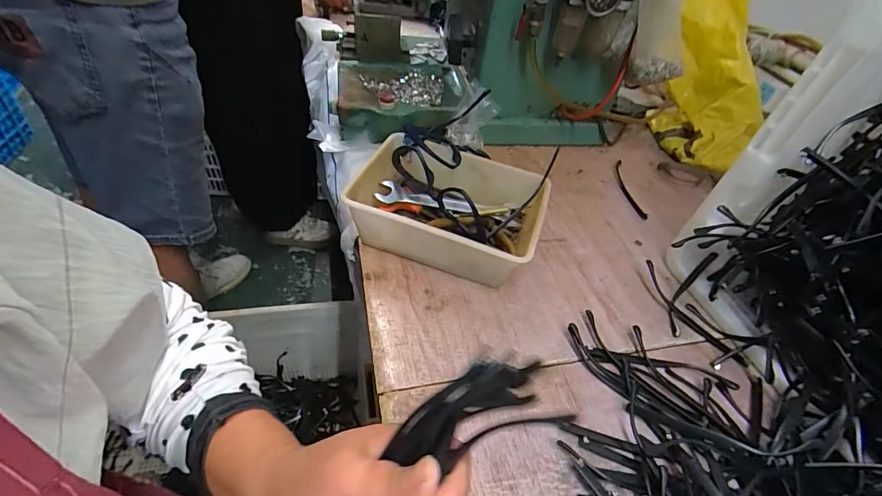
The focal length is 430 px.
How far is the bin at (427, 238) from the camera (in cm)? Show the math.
Endpoints: (347, 186), (537, 243)
Real size ≈ 22.7 cm
Apparent size = √((537 − 347)² + (243 − 186)²) = 198 px
Distance from the camera = focal length × real size / apparent size = 430 × 22.7 / 198 = 49.3 cm
